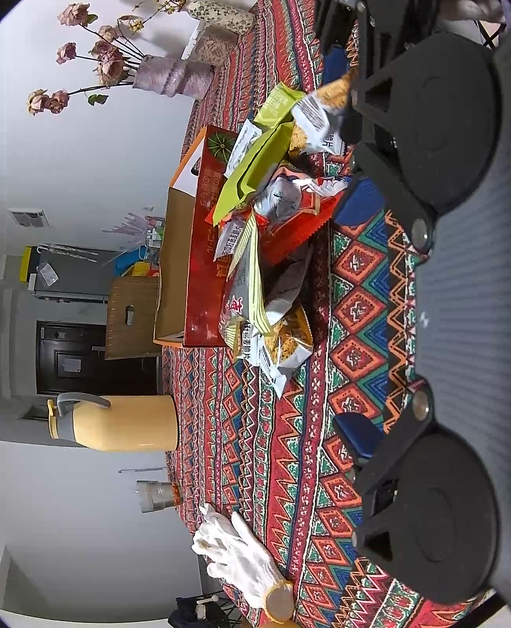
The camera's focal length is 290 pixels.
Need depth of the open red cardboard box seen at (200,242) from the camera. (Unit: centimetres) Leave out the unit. 35.0
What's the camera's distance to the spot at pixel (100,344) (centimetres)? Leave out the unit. 428.9
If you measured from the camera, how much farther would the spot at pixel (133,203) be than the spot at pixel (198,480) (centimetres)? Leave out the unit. 133.0
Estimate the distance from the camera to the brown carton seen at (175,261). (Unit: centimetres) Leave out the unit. 55.7
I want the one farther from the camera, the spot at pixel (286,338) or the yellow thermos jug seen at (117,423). yellow thermos jug seen at (117,423)
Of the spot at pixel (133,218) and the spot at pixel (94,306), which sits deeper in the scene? spot at pixel (94,306)
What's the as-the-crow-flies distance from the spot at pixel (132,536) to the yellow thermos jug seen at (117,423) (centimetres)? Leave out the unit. 287.2
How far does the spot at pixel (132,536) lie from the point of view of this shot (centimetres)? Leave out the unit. 223.5
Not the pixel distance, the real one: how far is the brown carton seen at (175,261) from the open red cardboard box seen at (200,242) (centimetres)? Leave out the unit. 22.9
